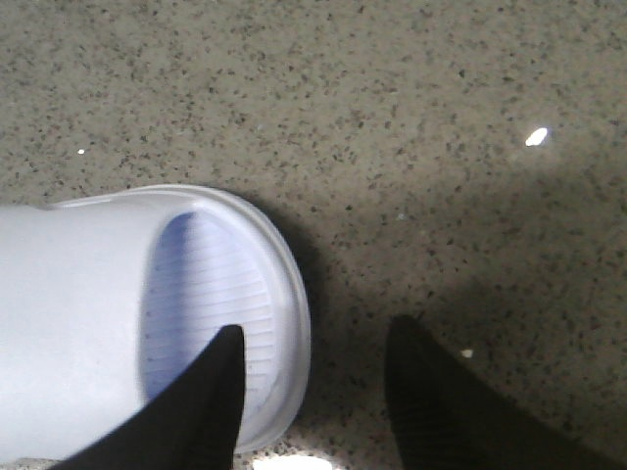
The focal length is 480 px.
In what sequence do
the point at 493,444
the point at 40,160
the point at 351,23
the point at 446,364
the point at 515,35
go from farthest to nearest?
the point at 40,160 > the point at 351,23 > the point at 515,35 > the point at 446,364 > the point at 493,444

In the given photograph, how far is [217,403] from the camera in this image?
0.278ft

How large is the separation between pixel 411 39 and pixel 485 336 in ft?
0.39

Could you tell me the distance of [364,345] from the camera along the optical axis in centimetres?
16.7

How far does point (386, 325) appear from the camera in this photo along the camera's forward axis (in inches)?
6.57

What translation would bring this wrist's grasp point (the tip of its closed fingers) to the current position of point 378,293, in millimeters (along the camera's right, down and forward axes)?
(21, -7, 53)

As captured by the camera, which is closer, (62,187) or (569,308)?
(569,308)

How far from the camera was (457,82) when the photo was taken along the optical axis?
184 millimetres

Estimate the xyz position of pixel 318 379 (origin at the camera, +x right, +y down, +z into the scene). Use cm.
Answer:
(0.1, 5.4, 16.8)

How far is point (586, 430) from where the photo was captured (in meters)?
0.14

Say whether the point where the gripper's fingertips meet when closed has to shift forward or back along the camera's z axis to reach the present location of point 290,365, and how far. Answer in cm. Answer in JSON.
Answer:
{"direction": "forward", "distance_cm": 2.7}

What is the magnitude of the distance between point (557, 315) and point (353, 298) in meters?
0.07

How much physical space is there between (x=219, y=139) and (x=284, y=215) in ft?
0.15

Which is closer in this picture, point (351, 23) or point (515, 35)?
point (515, 35)

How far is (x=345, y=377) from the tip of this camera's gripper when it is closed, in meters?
0.05

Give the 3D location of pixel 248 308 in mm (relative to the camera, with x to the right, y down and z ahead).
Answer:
(-23, 28, 162)

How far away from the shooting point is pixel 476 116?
17.8 cm

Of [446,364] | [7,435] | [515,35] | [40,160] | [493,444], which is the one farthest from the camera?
[40,160]

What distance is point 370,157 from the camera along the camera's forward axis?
0.18 metres

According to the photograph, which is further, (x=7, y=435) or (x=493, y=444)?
(x=7, y=435)

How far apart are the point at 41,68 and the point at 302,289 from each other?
0.635 feet

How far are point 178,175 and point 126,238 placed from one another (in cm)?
5.6

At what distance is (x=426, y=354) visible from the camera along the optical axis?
9.2cm

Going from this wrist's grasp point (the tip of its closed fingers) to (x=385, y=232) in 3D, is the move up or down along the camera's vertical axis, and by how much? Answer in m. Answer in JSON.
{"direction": "up", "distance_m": 0.029}

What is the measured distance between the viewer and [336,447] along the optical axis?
161 millimetres

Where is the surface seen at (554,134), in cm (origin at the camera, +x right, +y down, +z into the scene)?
(8.3, -3.1, 16.8)

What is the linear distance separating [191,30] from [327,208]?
11.4cm
